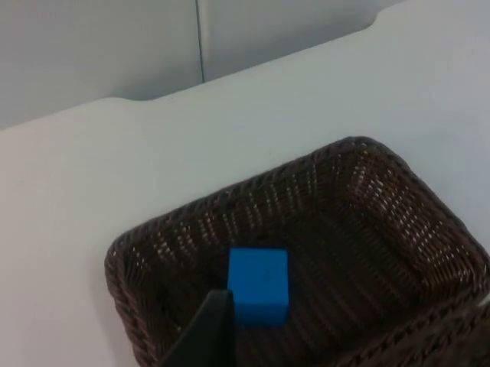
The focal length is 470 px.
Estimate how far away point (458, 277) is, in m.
0.41
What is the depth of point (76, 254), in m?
0.47
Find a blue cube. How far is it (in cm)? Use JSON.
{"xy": [257, 271], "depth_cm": 38.4}
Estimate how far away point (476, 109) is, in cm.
59.4
